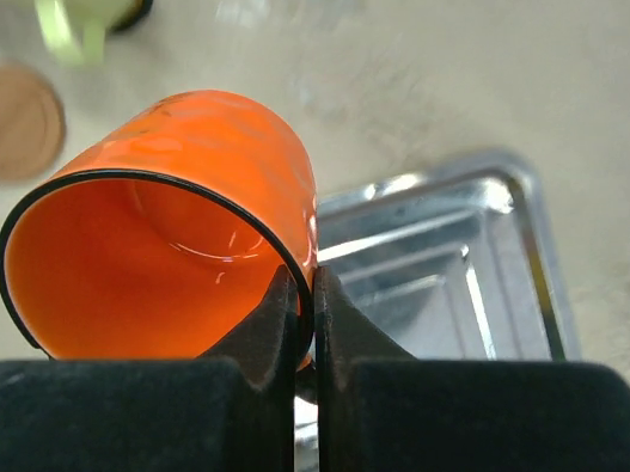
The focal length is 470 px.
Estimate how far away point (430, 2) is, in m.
0.358
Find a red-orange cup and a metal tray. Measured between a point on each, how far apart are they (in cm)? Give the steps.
Red-orange cup: at (152, 244), depth ≈ 18.7 cm
Metal tray: at (441, 252), depth ≈ 37.2 cm
Offset in the image plane ≈ 16.8 cm
Depth offset = 37.2 − 18.7 = 18.5 cm
Total distance = √(offset in the image plane² + depth offset²) = √(16.8² + 18.5²) = 25.0 cm
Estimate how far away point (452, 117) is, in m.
0.365
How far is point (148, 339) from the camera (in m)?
0.165
